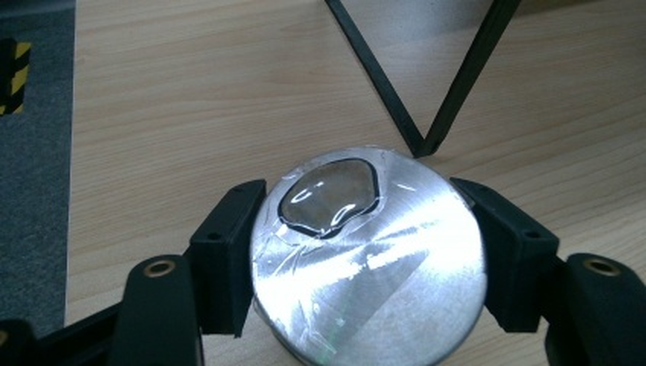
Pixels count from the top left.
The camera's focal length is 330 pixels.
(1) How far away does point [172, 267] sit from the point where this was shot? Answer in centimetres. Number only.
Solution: 6.8
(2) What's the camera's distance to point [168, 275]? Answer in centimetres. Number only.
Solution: 6.5
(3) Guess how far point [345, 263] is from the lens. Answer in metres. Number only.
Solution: 0.074
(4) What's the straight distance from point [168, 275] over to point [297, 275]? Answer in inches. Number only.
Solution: 1.0
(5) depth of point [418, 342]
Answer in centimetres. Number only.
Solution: 6.9
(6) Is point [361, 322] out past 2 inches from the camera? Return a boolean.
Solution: True
